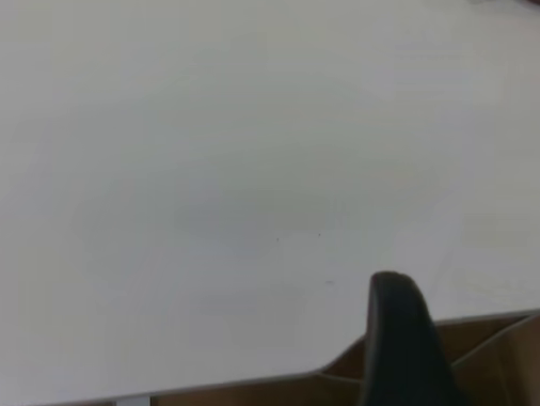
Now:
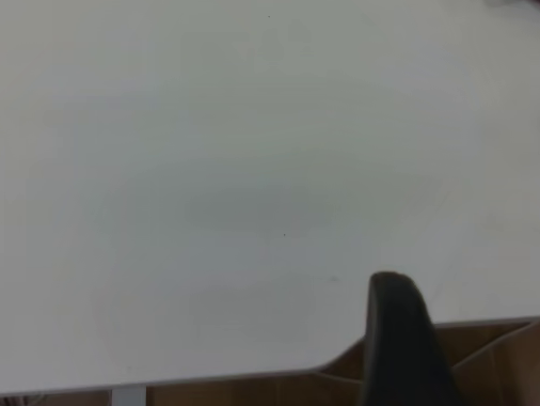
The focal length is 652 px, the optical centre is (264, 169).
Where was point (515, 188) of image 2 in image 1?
[507, 182]
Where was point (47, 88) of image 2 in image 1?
[36, 103]
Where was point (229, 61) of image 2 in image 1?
[217, 68]
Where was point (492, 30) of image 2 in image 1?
[477, 26]
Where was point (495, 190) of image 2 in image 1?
[487, 185]
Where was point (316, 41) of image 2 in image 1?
[303, 44]
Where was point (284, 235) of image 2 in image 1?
[279, 239]
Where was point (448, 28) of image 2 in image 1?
[433, 26]
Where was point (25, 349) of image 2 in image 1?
[25, 366]
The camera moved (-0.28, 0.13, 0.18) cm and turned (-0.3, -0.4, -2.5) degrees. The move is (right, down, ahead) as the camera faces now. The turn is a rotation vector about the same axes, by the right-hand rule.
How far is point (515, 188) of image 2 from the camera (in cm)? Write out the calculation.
Same point in image 1: (507, 182)
Lens distortion: small
With the camera's turn undone = (507, 182) rotated by (0.3, 0.4, 2.5) degrees = (511, 189)
Shift in x = 511 − 515 = -4 px, too small to triangulate
Depth by eye ≈ 50.5 cm
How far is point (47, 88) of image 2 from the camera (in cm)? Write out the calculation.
Same point in image 1: (36, 103)
Lens distortion: small
With the camera's turn undone = (36, 103) rotated by (0.3, 0.4, 2.5) degrees = (44, 90)
Shift in x = 44 − 47 = -3 px, too small to triangulate
Depth by eye ≈ 54.9 cm
